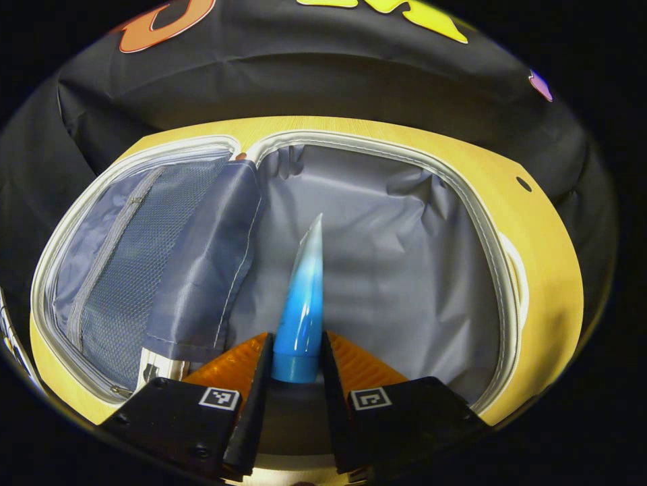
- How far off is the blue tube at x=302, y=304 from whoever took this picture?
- 5.0in.
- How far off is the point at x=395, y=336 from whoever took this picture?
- 5.8in.
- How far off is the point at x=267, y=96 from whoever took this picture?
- 12.4in.
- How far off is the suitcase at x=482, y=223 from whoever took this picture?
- 5.5in.
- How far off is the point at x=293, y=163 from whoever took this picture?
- 8.2in.
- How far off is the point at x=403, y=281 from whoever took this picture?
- 6.8in.
